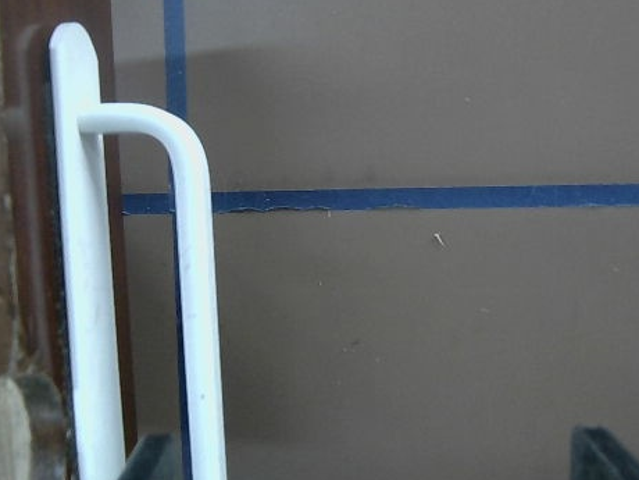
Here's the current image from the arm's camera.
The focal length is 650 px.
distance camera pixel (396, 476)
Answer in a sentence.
From where the picture was taken, pixel (396, 476) is about 12.1 inches away.
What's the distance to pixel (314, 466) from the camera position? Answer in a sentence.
The camera depth at pixel (314, 466) is 12.3 inches.
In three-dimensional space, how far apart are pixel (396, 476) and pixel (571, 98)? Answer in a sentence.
The vector from pixel (396, 476) to pixel (571, 98) has a length of 7.5 inches.
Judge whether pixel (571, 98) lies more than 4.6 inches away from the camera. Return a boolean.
True
